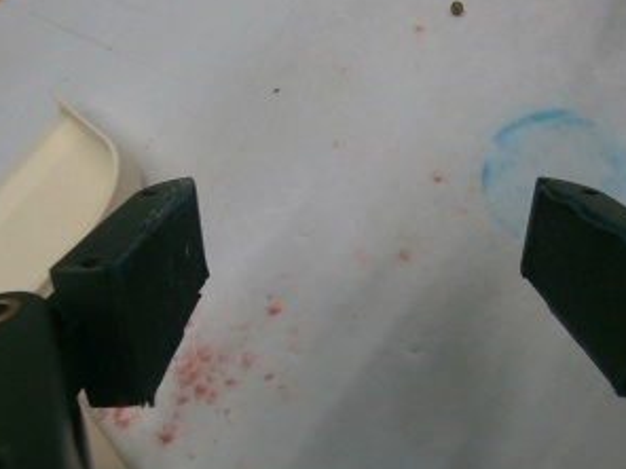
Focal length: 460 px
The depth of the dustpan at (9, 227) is 22 centimeters.
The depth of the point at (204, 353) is 15 centimeters.
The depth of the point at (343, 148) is 17 centimeters.
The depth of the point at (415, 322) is 13 centimeters.
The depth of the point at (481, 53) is 17 centimeters.
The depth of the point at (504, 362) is 12 centimeters.
